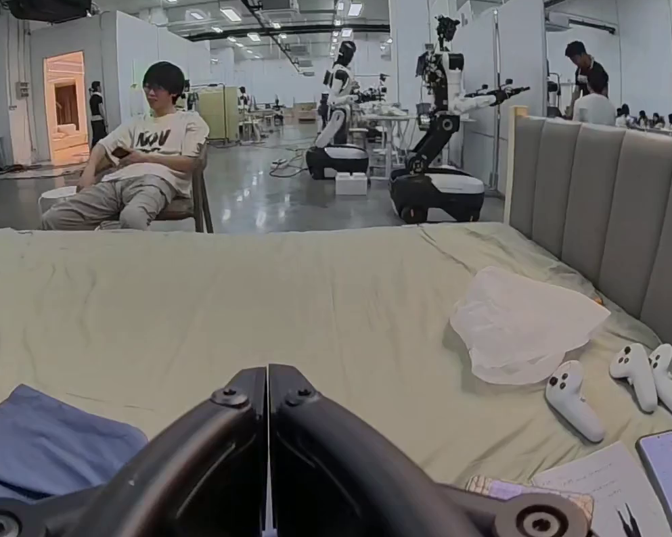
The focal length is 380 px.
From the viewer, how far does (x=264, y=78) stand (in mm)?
6772

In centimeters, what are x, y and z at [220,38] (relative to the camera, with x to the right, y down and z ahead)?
(-225.3, -466.1, 659.4)

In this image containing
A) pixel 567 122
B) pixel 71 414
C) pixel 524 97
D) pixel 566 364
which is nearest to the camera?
pixel 71 414

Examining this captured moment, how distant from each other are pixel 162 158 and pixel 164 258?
0.877m

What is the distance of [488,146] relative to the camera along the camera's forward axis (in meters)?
3.574

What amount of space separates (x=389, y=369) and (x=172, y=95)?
1745 mm

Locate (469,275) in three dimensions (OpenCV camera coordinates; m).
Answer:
(0.315, 0.023, 0.885)

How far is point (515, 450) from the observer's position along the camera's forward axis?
43.0cm

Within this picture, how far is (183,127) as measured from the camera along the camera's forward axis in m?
1.711

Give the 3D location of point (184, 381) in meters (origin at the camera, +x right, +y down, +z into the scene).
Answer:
(-0.222, 0.177, 0.541)

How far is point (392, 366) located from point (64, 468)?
0.482m

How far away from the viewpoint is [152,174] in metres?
1.494

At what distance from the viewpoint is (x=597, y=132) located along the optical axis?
0.723m

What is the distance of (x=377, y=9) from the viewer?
6.475 metres

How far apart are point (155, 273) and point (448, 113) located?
2.386m

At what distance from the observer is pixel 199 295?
0.787 meters

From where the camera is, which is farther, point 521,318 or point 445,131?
point 445,131

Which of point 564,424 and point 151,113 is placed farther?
point 151,113

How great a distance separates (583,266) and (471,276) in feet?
0.949

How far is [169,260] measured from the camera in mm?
951

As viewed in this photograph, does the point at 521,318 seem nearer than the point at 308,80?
Yes

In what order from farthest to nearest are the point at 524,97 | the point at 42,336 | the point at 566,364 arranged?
the point at 524,97 > the point at 42,336 > the point at 566,364

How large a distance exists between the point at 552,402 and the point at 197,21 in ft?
28.163
